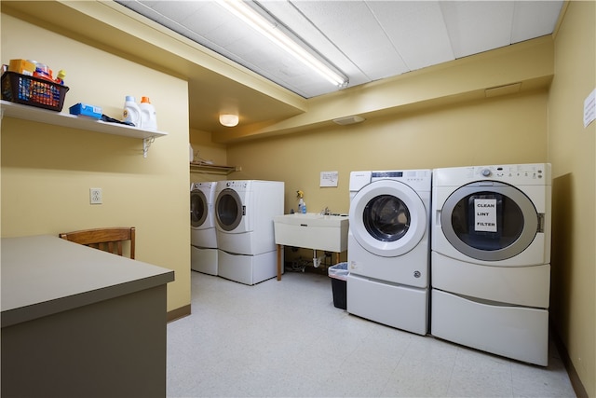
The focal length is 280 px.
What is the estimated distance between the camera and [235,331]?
222 centimetres

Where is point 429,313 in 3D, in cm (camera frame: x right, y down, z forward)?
(103, 89, 220)

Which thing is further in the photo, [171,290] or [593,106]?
[171,290]

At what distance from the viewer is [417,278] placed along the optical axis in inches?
84.7

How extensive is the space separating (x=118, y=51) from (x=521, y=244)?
10.00ft

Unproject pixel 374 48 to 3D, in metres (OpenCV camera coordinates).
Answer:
(0.63, -1.23, 2.30)

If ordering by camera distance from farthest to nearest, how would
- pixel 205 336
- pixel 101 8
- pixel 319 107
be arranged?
pixel 319 107 > pixel 205 336 > pixel 101 8

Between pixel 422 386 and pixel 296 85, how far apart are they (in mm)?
2812

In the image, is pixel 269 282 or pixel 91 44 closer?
pixel 91 44

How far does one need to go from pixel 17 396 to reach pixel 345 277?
7.36 feet

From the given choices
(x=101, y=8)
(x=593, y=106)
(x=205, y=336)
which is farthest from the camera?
(x=205, y=336)

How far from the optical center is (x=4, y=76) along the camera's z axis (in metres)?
1.45

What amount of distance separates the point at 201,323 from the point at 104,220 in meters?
1.11

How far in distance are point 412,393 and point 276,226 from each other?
2249mm

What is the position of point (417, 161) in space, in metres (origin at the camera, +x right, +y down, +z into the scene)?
(1.28, -0.40, 3.02)

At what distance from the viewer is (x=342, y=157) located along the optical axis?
3.59 m

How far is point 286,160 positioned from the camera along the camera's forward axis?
413 cm

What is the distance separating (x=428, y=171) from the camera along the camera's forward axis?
219 cm

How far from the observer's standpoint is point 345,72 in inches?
107

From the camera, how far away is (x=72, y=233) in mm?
1795

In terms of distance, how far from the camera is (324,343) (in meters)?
2.05

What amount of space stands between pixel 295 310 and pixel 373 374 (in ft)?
3.35

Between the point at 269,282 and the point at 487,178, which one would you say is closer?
the point at 487,178
